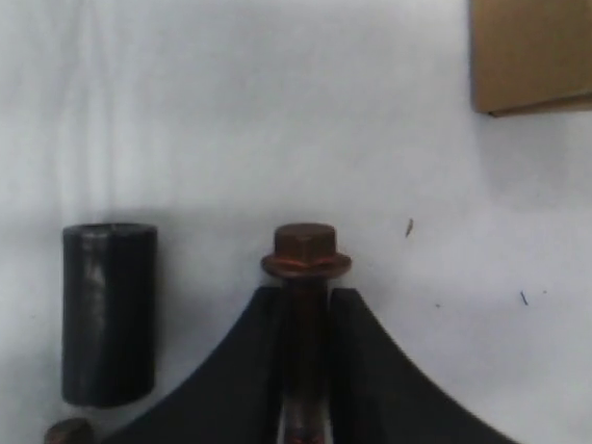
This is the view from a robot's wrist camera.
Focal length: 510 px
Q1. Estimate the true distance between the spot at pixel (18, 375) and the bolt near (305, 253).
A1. Approx. 63 mm.

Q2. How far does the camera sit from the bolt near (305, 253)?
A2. Approx. 107 mm.

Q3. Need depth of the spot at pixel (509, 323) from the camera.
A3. Approx. 142 mm.

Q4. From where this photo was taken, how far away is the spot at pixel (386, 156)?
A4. Approx. 126 mm.

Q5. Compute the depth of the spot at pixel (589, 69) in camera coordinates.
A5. Approx. 94 mm.

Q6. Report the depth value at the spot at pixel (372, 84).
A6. Approx. 123 mm.

